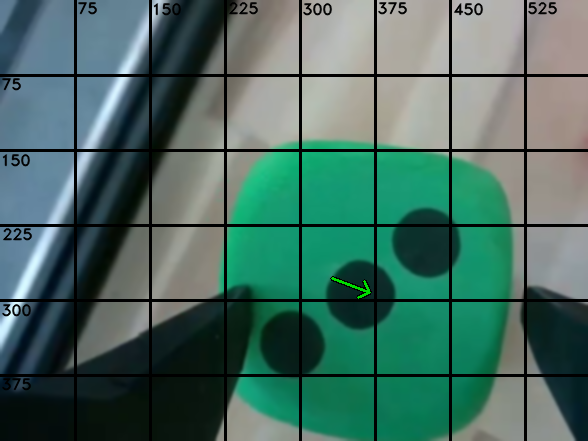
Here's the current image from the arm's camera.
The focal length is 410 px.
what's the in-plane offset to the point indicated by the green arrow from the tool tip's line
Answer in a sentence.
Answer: To center the point indicated by the green arrow on the tool axis, the gripper moves 0.2 inches left and 0.1 inches up.
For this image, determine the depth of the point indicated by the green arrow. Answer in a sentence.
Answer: Measured from the camera, the point indicated by the green arrow is 4.2 inches away.
